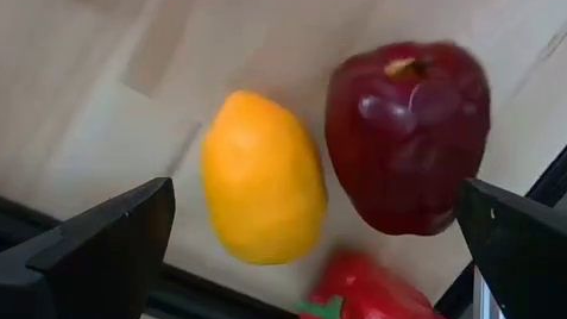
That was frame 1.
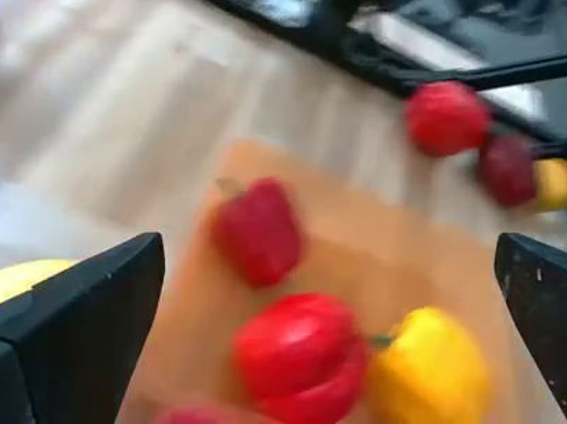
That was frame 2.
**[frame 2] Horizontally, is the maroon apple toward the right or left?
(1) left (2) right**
(2) right

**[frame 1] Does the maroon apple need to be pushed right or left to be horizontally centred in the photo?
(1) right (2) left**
(2) left

